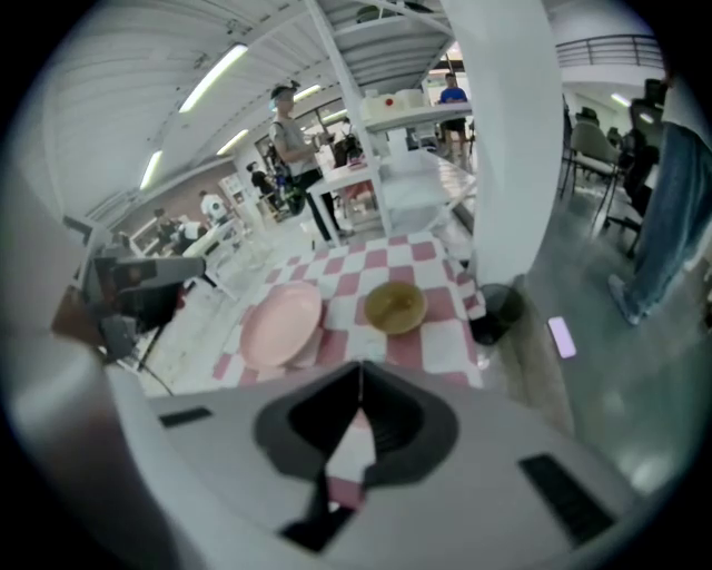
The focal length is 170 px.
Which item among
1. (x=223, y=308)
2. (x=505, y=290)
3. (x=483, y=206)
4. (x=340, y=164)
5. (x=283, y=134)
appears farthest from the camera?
(x=340, y=164)

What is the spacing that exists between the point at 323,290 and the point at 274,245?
2752 mm

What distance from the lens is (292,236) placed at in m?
2.73

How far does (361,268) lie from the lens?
46.8 cm

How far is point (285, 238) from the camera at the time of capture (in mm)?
2760

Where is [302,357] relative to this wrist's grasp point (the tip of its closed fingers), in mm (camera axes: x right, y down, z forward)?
(-116, 115, 215)

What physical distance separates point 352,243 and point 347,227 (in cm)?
48.3

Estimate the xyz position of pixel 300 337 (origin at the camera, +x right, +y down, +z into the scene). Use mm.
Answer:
(-134, 134, 353)

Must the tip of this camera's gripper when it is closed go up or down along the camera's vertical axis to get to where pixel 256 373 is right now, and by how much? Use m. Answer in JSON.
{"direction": "down", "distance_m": 0.168}

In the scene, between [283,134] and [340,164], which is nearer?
[283,134]

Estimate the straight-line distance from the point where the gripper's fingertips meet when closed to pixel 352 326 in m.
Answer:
0.24

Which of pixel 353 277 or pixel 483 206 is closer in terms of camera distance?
pixel 353 277

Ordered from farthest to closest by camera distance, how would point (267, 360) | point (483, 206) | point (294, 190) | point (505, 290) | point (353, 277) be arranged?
point (294, 190) → point (505, 290) → point (483, 206) → point (353, 277) → point (267, 360)

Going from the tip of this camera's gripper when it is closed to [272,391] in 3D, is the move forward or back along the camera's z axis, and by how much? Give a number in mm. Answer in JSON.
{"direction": "back", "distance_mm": 47}

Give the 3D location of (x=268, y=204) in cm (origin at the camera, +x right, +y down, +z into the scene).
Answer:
(-228.1, -185.7, 363.9)

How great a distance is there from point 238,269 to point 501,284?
345.8 centimetres

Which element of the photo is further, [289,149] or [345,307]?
[289,149]

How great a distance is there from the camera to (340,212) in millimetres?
2774

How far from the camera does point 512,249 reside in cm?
55.7

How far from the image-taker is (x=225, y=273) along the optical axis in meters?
2.75

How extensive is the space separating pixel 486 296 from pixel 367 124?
98.8cm

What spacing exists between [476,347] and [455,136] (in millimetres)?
5987

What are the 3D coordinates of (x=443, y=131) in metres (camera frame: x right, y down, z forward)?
(2.460, -4.344, 3.649)

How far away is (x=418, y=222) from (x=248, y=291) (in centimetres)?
219.7

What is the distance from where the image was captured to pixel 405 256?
0.44m

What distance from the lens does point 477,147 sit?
449mm

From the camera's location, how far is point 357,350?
0.30m
